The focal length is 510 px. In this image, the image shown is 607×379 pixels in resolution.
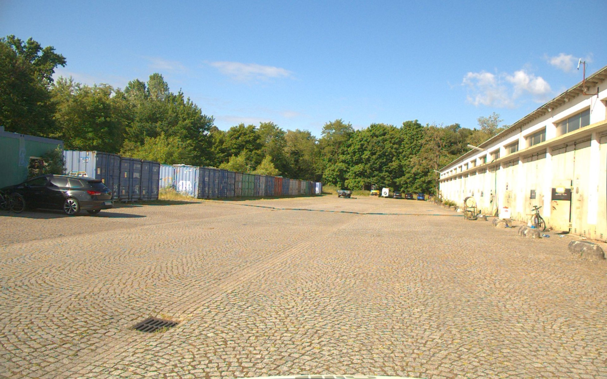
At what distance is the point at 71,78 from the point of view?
2446 inches

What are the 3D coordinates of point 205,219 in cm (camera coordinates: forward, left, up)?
(2307, 466, -142)

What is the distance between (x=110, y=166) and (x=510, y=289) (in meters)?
25.2

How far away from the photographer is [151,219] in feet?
69.4

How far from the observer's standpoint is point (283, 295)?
24.5 feet

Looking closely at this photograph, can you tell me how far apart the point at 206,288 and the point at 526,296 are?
16.3 ft

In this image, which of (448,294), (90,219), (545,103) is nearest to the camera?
(448,294)

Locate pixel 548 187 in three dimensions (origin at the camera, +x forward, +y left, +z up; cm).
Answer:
(2434, -1147, -5)

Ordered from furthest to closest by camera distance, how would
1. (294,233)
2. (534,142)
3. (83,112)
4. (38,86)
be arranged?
(83,112), (38,86), (534,142), (294,233)

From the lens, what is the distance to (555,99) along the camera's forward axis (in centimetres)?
2238

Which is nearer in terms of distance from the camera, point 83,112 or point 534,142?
point 534,142

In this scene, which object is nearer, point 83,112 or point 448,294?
point 448,294

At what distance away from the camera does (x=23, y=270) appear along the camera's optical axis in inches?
330

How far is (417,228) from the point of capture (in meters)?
21.9

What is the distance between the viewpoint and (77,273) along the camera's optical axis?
27.3 feet

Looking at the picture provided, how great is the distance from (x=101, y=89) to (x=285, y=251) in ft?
208

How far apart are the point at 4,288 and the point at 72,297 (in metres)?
1.05

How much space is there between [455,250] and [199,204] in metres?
23.7

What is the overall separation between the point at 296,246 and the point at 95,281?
23.3 ft

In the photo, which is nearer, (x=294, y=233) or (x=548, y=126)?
(x=294, y=233)

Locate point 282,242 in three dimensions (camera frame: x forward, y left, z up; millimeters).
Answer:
(14597, 735, -1538)

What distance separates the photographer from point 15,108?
47.1 meters

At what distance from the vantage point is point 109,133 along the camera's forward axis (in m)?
64.1
